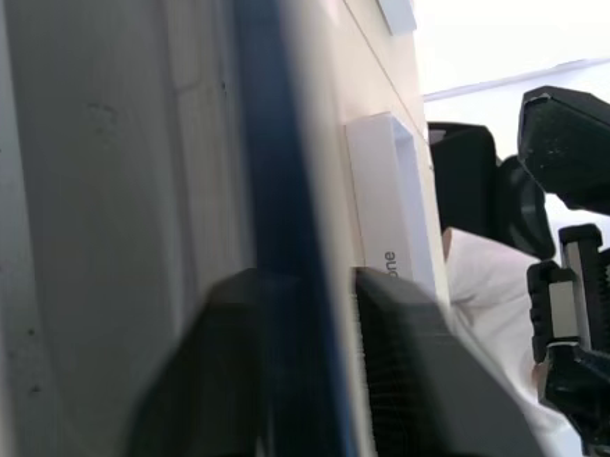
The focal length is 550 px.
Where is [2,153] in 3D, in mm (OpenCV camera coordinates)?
(-42, -11, 73)

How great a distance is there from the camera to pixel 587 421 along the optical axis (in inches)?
6.71

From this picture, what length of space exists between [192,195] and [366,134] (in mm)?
195

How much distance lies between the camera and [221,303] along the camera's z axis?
0.077m

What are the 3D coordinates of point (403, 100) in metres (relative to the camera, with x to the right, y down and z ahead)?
(0.097, -0.127, 0.557)

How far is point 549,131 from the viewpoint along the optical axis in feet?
0.520

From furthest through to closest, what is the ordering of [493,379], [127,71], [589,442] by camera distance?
[589,442] > [127,71] > [493,379]

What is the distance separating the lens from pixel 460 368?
7.0 centimetres

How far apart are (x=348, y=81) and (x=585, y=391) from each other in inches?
9.08

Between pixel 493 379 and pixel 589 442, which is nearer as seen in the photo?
pixel 493 379

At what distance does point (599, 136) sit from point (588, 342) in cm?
6.3

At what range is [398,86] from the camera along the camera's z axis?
0.542 metres

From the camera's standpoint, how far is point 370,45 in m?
0.431

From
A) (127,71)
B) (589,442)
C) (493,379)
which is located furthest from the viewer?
(589,442)

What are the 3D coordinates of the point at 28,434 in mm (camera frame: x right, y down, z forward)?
(-39, 29, 74)

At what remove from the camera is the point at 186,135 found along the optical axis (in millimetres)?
141

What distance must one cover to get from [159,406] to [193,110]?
0.097 m

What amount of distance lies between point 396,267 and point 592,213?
5.32 inches

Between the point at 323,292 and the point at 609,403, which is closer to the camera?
the point at 323,292

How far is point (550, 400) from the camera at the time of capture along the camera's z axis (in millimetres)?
178

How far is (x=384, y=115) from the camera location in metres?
0.316

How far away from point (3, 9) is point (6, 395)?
0.185 ft
